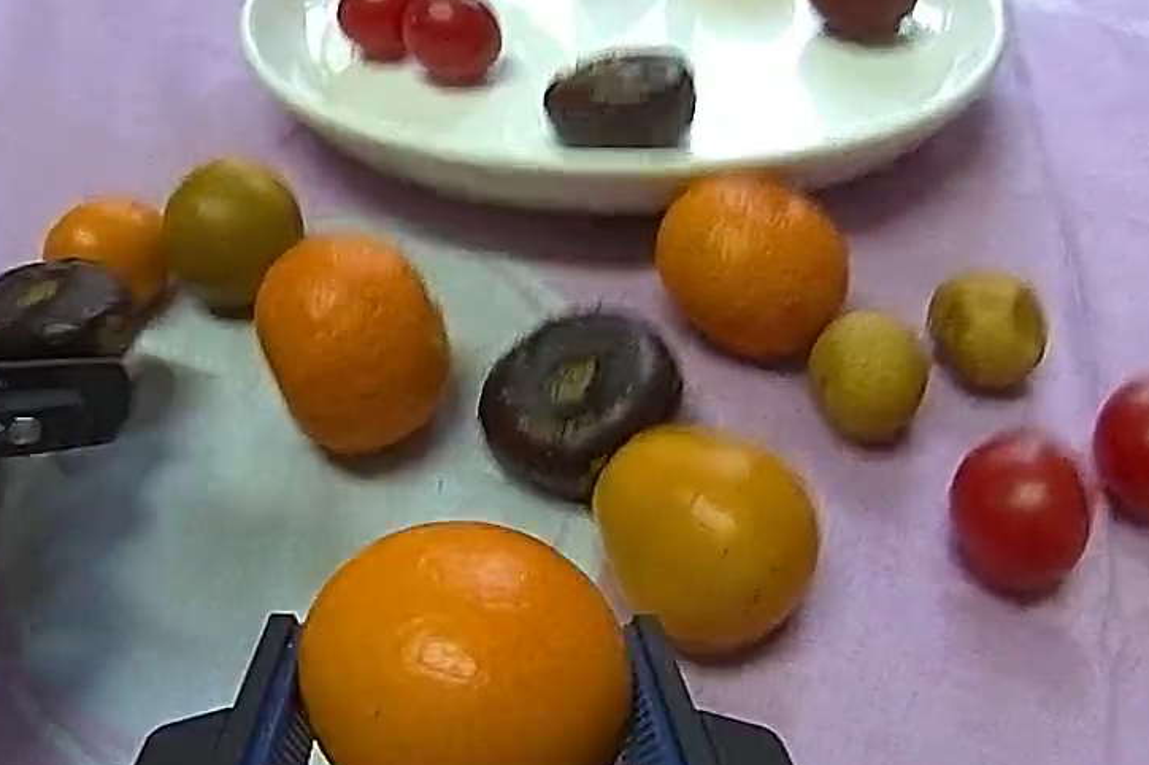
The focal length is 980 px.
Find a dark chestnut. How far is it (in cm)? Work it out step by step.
Pixel: (581, 384)
Endpoints: (502, 468), (650, 326)
Apparent size = sqrt((650 - 502)^2 + (468 - 326)^2) = 205 px
True size: about 4.2 cm
Depth = focal length * true size / apparent size = 980 * 4.2 / 205 = 20.1 cm
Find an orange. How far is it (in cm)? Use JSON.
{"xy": [465, 664], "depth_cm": 9.8}
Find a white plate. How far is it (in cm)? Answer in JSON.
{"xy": [800, 105], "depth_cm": 27.8}
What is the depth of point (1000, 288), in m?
0.192
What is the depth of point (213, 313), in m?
0.257
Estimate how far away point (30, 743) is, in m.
0.173
